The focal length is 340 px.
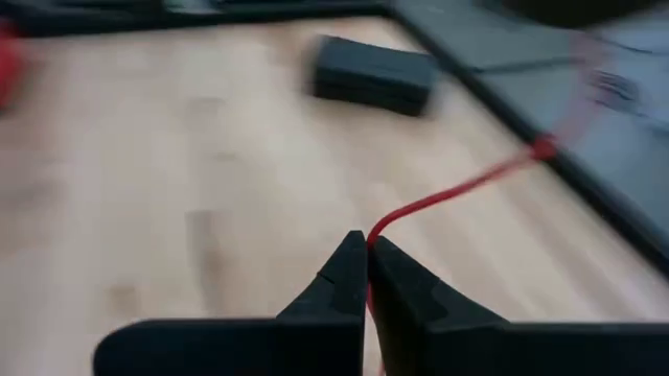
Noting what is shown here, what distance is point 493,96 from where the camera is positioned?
1.361 ft

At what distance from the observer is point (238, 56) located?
0.44m

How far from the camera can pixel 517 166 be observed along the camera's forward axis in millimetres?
362

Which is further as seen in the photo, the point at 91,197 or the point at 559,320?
the point at 91,197

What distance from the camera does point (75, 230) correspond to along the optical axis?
0.25 meters

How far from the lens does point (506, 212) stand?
0.32m

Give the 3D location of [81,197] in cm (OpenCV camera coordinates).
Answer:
(-20.8, 0.7, 27.3)

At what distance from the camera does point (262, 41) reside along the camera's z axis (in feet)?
1.54

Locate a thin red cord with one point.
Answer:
[450,193]

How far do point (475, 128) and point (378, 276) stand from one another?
35.8cm

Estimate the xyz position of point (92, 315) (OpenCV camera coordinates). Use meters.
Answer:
(-0.158, 0.082, 0.217)

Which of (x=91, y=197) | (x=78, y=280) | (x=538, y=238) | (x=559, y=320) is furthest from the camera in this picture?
(x=538, y=238)

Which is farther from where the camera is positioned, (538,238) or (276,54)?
(276,54)

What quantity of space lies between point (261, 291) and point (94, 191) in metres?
0.17

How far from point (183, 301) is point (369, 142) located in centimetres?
22.8

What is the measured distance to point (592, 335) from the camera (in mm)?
35

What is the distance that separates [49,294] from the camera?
0.731 feet

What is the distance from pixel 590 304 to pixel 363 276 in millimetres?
281
